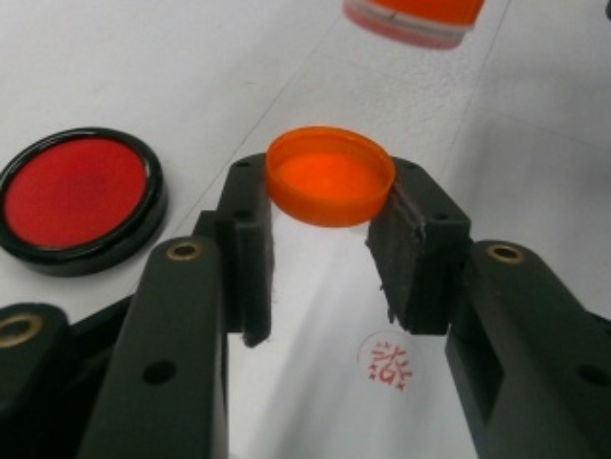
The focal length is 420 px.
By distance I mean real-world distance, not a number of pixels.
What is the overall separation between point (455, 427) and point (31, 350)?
130mm

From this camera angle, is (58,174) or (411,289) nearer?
(411,289)

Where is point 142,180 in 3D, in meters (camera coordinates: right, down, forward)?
(-0.068, -0.020, 0.170)

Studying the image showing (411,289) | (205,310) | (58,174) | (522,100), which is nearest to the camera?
(205,310)

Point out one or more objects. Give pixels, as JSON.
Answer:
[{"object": "shallow orange cap", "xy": [331, 176]}, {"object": "stamp", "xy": [413, 16]}]

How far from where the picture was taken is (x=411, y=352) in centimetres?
15.1

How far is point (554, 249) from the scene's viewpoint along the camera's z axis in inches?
7.01

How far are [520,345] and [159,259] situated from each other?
59 mm

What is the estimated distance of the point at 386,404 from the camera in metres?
0.14

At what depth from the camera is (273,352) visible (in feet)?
0.49

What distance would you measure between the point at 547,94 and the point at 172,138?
20.4 cm

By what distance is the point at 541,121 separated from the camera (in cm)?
22.1

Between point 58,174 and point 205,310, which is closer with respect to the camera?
point 205,310

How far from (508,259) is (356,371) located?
85mm

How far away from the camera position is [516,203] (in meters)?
0.19

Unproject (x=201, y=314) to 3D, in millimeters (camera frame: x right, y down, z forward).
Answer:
(-15, 13, 61)

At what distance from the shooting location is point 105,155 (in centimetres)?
17.7

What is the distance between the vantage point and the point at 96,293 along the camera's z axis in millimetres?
156
